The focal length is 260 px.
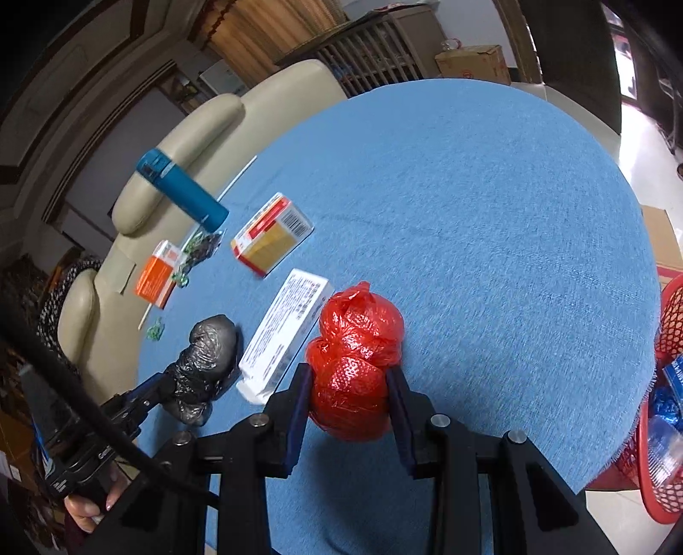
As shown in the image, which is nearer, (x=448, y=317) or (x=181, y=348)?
(x=448, y=317)

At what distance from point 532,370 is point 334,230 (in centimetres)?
21.8

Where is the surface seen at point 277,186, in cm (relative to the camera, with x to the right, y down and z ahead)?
(-11.8, -19.7, 41.0)

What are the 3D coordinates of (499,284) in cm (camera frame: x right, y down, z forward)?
(10.0, -1.1, 14.9)

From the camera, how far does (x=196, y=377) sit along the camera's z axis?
214 mm

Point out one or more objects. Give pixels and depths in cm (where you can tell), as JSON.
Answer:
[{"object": "knotted red plastic bag", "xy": [357, 359], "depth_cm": 10.3}, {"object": "table", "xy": [491, 234], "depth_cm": 16.8}, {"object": "red mesh basket", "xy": [670, 427]}]

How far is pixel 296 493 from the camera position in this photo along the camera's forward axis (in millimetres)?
147

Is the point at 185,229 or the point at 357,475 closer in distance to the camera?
the point at 357,475

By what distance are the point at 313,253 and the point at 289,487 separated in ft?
0.700

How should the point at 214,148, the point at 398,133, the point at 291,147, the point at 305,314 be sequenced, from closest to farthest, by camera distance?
the point at 305,314 → the point at 398,133 → the point at 291,147 → the point at 214,148

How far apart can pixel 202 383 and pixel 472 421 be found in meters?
0.229

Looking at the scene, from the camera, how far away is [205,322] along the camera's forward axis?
0.231m

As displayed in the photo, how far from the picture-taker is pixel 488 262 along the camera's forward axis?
6.34 inches

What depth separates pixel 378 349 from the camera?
0.107 meters

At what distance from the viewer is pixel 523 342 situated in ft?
0.412

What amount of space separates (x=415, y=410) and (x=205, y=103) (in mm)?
894

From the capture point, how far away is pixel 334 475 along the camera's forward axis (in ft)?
0.469

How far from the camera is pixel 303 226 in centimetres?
27.1
